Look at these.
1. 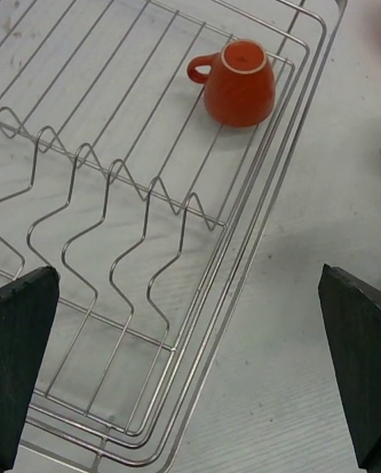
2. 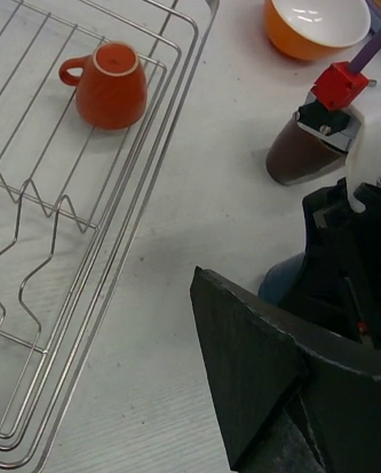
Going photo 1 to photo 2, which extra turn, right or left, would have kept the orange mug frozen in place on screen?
Left
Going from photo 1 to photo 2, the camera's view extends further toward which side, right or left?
Right
